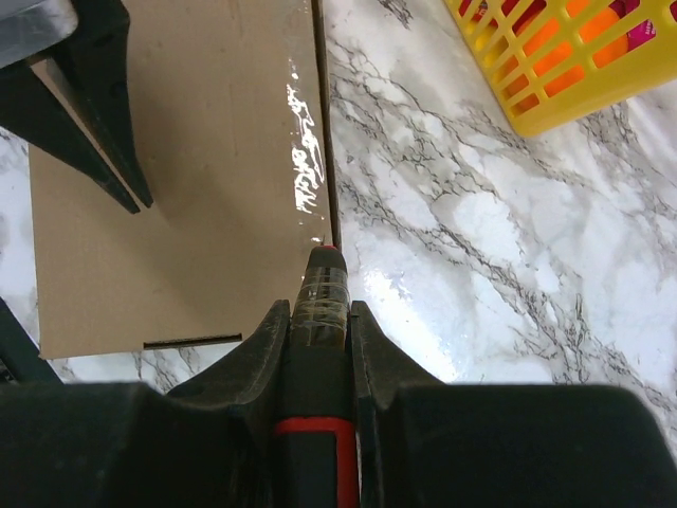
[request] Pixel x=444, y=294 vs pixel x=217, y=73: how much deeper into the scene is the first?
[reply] 65 mm
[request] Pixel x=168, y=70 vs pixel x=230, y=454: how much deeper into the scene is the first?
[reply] 199 mm
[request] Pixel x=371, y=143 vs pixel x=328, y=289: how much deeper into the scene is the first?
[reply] 182 mm
